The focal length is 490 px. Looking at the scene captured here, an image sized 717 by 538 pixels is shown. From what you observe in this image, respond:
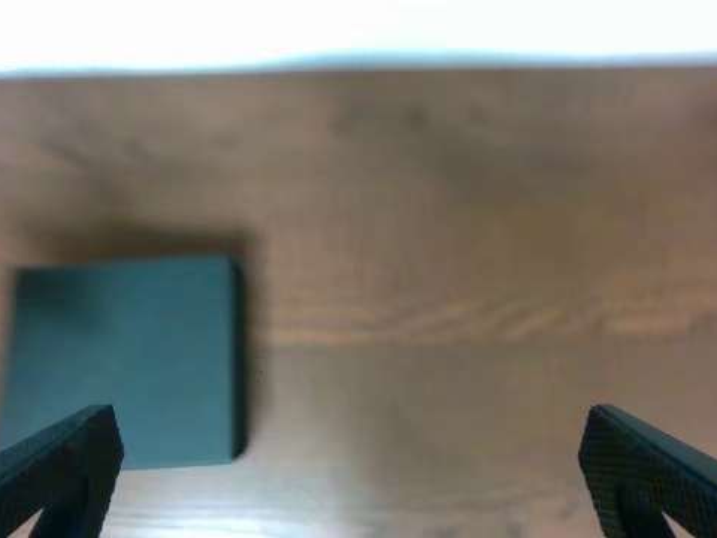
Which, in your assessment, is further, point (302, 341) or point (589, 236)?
point (589, 236)

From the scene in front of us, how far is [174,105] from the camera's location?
0.583m

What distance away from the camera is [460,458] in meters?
0.492

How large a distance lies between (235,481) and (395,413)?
173 millimetres

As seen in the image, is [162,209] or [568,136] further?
[568,136]

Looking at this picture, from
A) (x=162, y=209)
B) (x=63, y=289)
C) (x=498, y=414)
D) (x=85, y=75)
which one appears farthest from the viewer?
(x=85, y=75)

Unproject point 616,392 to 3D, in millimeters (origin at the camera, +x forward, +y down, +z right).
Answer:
(517, 130, 272)

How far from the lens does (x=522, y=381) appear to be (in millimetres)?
515

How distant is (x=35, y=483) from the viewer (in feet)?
0.229

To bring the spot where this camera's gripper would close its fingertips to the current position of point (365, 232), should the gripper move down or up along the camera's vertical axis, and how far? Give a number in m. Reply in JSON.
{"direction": "up", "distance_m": 0.076}

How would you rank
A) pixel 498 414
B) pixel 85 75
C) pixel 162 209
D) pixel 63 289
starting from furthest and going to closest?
pixel 85 75 > pixel 162 209 > pixel 498 414 > pixel 63 289

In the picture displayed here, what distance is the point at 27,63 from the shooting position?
1.865 ft

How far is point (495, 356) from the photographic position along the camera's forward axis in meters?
0.521

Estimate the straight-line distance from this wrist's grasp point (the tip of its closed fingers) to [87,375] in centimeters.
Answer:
40.4

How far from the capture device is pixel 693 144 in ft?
1.966

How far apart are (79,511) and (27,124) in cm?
63.5

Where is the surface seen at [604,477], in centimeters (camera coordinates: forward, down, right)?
(8.8, 3.8, 4.4)

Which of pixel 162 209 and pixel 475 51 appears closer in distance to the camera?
pixel 162 209

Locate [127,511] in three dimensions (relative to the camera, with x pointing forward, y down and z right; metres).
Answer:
(0.464, 0.237, -0.225)

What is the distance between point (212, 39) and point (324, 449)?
0.469 meters

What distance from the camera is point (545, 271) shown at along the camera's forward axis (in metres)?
0.548

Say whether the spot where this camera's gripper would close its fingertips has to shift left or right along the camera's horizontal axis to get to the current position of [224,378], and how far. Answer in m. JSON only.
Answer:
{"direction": "left", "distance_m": 0.115}

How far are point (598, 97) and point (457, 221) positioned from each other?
0.829 feet

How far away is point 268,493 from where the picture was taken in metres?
0.475

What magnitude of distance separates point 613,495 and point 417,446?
432 mm

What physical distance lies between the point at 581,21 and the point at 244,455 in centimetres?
60.2

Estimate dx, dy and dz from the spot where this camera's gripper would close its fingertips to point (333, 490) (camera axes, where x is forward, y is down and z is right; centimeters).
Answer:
(38.3, 18.5, -2.2)
